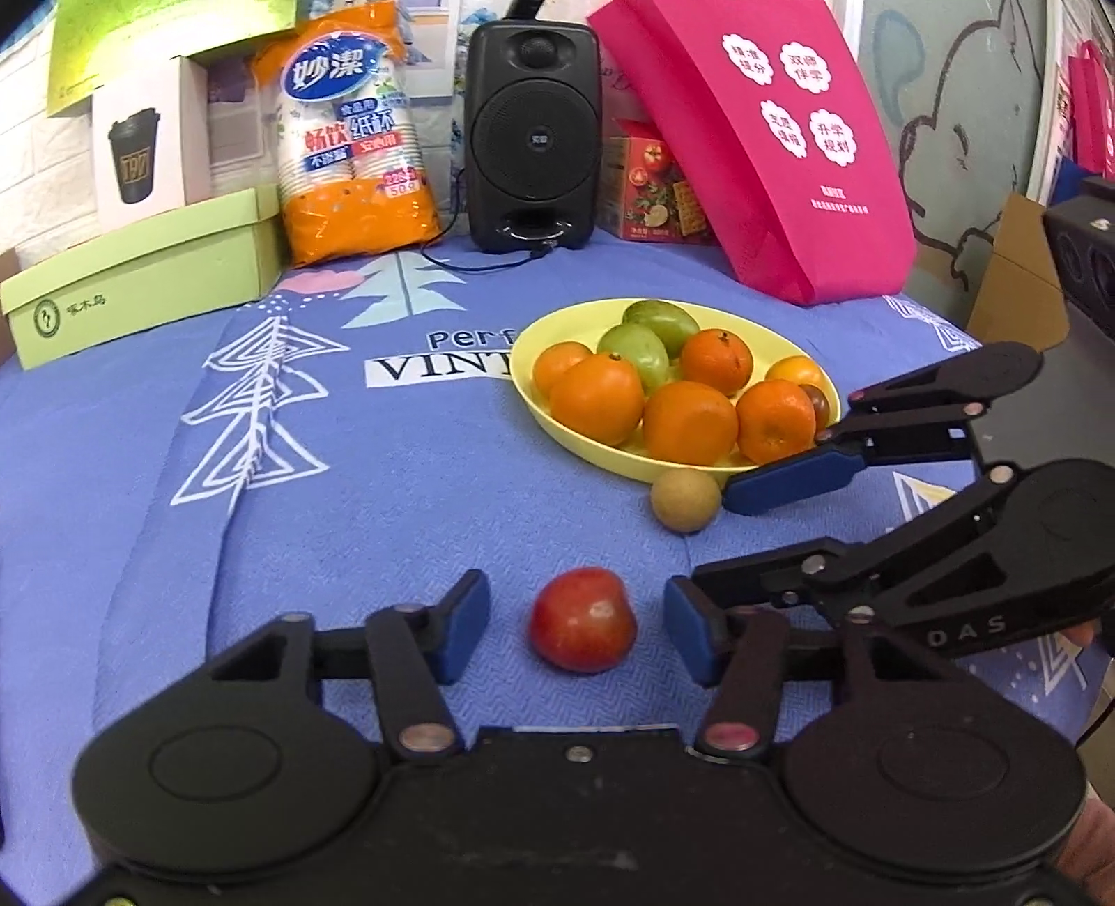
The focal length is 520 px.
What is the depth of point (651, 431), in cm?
22.2
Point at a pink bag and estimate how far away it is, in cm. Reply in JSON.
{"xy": [757, 95], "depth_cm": 41.5}
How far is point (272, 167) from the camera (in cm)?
41.1
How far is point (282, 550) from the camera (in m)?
0.171
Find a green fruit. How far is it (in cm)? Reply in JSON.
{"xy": [671, 322], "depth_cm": 29.3}
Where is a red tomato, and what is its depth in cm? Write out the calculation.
Pixel: (582, 617)
Opposite edges: (530, 640), (629, 605)
Size in pixels = √((629 − 530)² + (640 − 605)²) = 105 px
True size ≈ 3.1 cm
Depth = focal length × true size / size in pixels = 520 × 3.1 / 105 = 15.4 cm
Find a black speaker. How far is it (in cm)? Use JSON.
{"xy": [532, 77], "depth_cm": 36.6}
